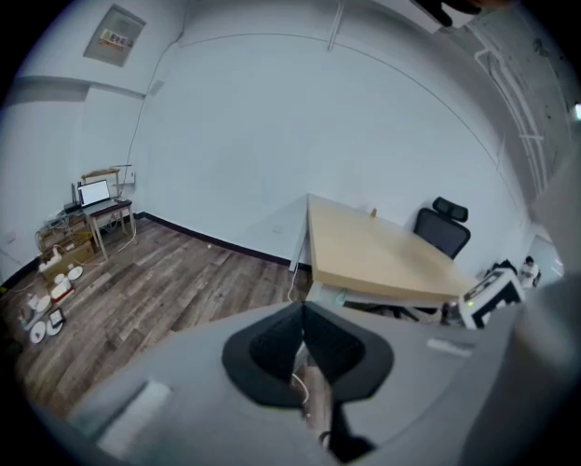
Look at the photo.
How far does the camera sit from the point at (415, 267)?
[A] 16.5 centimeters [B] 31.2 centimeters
[B]
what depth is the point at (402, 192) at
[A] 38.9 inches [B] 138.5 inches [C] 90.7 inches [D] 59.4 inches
[A]
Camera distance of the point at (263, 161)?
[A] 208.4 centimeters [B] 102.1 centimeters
[B]
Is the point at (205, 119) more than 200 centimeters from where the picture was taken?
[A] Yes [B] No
[B]
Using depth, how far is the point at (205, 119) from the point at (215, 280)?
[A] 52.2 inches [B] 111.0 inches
[A]
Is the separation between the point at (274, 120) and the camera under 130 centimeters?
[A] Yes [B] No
[A]
